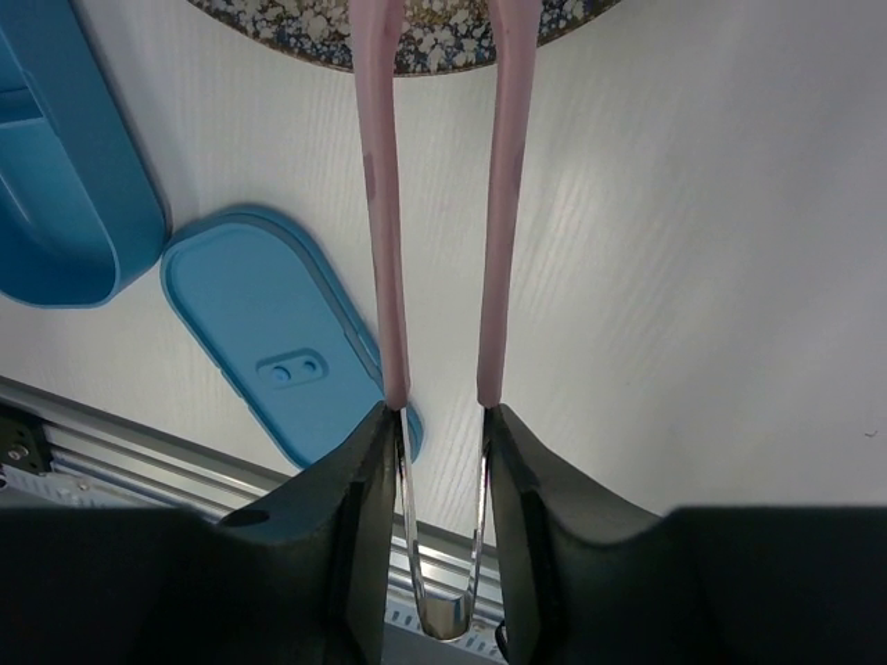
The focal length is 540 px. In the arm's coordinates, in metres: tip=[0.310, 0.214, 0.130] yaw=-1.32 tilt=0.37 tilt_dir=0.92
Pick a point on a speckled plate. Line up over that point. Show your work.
Speckled plate: at (448, 33)
Going straight down, the gripper lands at: (506, 238)
Error right in the picture ≈ -0.022 m
Error up in the picture ≈ 0.084 m
Picture right, in the arm's axes = (cos(yaw), sin(yaw)) = (cos(-1.32), sin(-1.32)) = (0.248, -0.969)
Picture up, in the arm's axes = (-sin(yaw), cos(yaw)) = (0.969, 0.248)
Move = error right * picture right + error up * picture up = -0.022 * (0.248, -0.969) + 0.084 * (0.969, 0.248) = (0.076, 0.042) m
Goal = tip + move = (0.310, 0.214) + (0.076, 0.042) = (0.386, 0.256) m
Length of the move = sqrt(0.076^2 + 0.042^2) = 0.087 m
Lined up already (within 0.02 m)? 0.087 >= 0.02, so no
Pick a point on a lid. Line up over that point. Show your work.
Lid: at (251, 284)
Going straight down, the gripper lands at: (506, 238)
Error right in the picture ≈ -0.133 m
Error up in the picture ≈ -0.034 m
Picture right, in the arm's axes = (cos(yaw), sin(yaw)) = (cos(-1.32), sin(-1.32)) = (0.248, -0.969)
Picture up, in the arm's axes = (-sin(yaw), cos(yaw)) = (0.969, 0.248)
Move = error right * picture right + error up * picture up = -0.133 * (0.248, -0.969) + (-0.034) * (0.969, 0.248) = (-0.066, 0.120) m
Goal = tip + move = (0.310, 0.214) + (-0.066, 0.120) = (0.244, 0.334) m
Length of the move = sqrt((-0.066)^2 + 0.120^2) = 0.137 m
Lined up already (within 0.02 m)? 0.137 >= 0.02, so no
